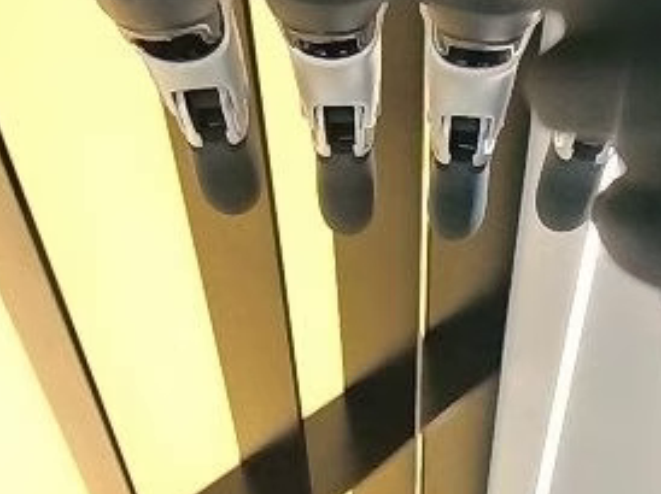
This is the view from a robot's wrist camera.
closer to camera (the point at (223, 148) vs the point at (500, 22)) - the point at (500, 22)
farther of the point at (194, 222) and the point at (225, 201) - the point at (194, 222)
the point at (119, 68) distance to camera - 0.735 m
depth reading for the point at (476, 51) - 0.142 m
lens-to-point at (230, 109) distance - 0.147 m
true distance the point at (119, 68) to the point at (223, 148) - 0.617 m
